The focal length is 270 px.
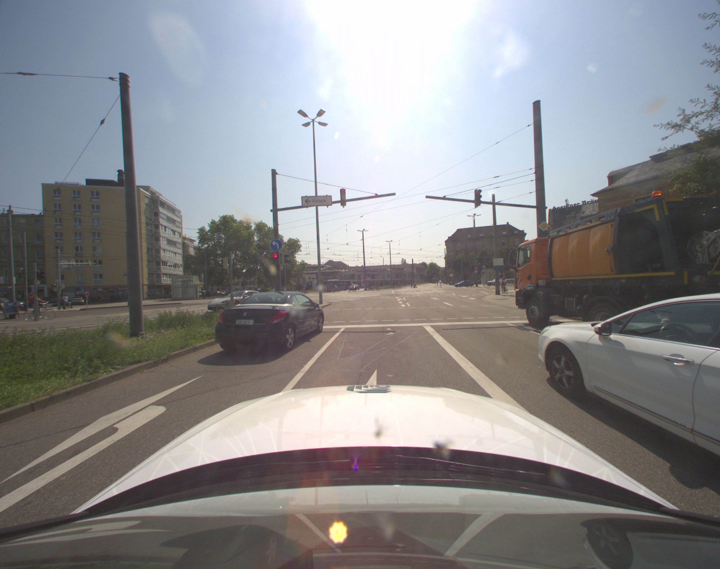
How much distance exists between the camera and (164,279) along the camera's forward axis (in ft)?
201

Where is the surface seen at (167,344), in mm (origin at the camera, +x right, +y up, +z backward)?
(-4644, -1416, -6316)

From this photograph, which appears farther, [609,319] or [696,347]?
[609,319]

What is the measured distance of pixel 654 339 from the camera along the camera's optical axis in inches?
99.9

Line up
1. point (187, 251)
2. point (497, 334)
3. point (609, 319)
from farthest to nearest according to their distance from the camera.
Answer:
point (187, 251) > point (497, 334) > point (609, 319)

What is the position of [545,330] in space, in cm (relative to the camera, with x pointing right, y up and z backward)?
(279, -73, -416)

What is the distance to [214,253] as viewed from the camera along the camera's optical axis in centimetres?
6350

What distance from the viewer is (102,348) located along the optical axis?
4880mm

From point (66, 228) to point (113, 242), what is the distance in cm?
792

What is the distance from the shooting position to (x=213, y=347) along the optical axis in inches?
268

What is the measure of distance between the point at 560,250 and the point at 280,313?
7817mm

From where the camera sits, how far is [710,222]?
573 cm

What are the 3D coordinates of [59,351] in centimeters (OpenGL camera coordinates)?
(-611, -135, -538)

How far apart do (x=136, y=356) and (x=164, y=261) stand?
70.2 meters

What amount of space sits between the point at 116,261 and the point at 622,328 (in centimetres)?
7321

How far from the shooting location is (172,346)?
239 inches

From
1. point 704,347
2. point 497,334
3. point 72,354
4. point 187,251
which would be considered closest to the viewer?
point 704,347

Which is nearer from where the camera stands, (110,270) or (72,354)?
(72,354)

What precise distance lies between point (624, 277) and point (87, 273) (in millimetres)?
76016

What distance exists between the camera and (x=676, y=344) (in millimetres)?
2290

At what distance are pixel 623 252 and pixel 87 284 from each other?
75.9 metres

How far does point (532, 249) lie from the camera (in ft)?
30.4

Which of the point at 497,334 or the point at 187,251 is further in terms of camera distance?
the point at 187,251
